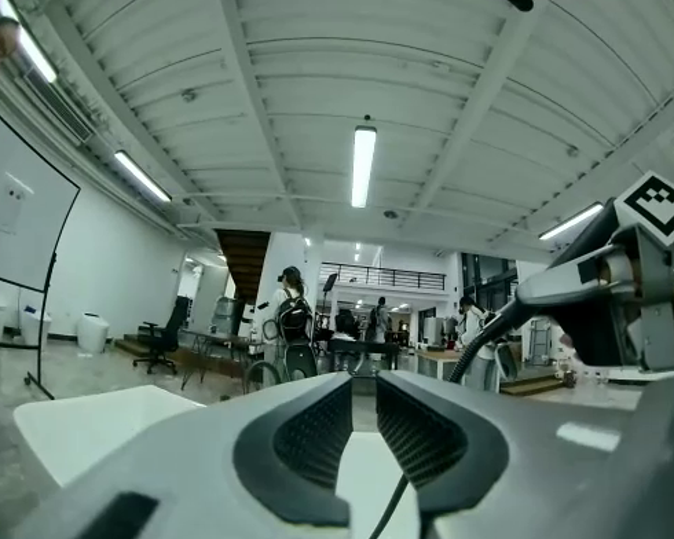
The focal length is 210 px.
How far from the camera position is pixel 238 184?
2993mm

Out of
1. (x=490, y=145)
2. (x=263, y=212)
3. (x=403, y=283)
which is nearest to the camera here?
(x=490, y=145)

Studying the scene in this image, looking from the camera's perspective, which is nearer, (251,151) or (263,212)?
(251,151)

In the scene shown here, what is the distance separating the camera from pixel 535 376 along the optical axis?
271.9cm

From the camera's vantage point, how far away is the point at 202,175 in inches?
109.90

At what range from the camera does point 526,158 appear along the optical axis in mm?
1611

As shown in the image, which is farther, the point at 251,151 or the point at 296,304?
the point at 251,151

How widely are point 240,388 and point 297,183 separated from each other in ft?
9.993

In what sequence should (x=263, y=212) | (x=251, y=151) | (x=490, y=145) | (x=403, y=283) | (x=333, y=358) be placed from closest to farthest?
(x=490, y=145) → (x=251, y=151) → (x=333, y=358) → (x=263, y=212) → (x=403, y=283)

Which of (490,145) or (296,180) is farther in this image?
(296,180)

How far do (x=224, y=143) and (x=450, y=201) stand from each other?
123.19 inches

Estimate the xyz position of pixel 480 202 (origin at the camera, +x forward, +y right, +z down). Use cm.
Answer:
(256.9, 209.6, -100.7)

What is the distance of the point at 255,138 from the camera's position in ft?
6.915

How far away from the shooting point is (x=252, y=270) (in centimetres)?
467.9

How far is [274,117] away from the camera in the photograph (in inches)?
71.86

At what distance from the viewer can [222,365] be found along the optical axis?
312.9 centimetres

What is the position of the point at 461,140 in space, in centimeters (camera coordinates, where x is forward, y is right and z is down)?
(154.2, 112.1, -120.9)

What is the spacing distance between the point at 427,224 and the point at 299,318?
2.841 metres

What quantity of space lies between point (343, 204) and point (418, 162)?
1.397 meters

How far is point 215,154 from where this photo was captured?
93.58 inches

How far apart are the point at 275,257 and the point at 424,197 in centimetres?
275.2

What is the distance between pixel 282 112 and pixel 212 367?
3829 millimetres

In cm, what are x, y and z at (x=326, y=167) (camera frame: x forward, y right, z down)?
(247.2, -14.6, -128.9)
